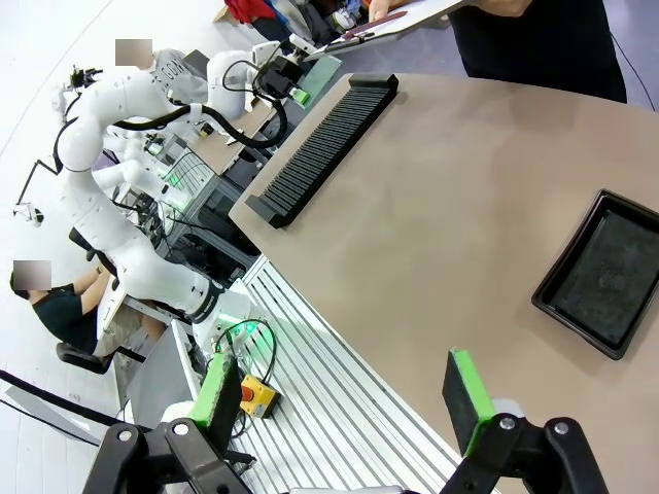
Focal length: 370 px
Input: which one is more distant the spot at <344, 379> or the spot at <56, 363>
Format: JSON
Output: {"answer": "spot at <56, 363>"}
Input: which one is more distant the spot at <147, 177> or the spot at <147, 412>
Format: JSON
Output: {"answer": "spot at <147, 177>"}
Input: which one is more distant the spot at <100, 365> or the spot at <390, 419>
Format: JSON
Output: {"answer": "spot at <100, 365>"}
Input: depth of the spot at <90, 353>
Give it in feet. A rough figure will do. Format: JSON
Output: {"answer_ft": 7}
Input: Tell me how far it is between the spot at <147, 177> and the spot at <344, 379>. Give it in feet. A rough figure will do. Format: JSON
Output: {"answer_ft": 5}
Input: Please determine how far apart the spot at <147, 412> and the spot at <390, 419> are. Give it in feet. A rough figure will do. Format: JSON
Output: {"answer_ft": 3}
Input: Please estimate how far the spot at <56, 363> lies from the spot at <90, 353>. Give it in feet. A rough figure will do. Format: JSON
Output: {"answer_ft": 3}
